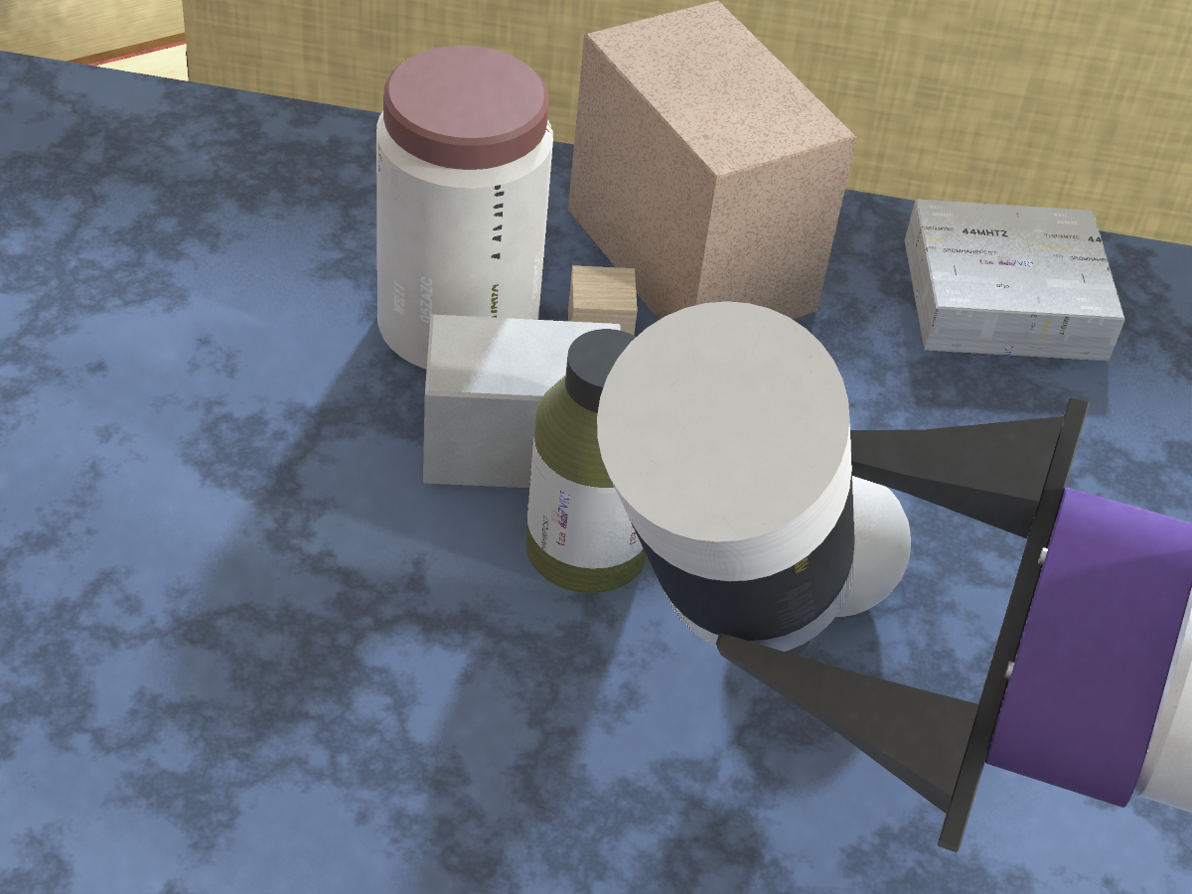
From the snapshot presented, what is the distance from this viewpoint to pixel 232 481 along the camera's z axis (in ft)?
2.388

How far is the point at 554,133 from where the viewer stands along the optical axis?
133.3 cm

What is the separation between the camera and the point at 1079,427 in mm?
534

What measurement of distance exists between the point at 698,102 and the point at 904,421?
0.160 m

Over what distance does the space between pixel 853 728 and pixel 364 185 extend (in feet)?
1.444

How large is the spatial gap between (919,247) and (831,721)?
36.3cm

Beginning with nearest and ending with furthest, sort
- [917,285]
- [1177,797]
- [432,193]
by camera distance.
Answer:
[1177,797], [432,193], [917,285]

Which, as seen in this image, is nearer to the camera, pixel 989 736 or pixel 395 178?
pixel 989 736

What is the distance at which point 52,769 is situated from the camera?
631mm

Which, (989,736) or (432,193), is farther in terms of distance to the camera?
(432,193)

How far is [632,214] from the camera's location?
80.2 cm

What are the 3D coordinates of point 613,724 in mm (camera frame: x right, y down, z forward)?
(6, 100, 663)

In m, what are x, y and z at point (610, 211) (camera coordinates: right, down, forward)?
(0.006, -0.105, 0.820)

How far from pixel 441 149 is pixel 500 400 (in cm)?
9.7

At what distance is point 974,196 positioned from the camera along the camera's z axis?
131.5cm

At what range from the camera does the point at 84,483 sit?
2.365 ft

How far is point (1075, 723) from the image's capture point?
0.498 metres

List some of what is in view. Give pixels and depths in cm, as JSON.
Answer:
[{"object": "block", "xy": [603, 296], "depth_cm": 78.0}, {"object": "box", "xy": [706, 164], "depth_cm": 73.3}]
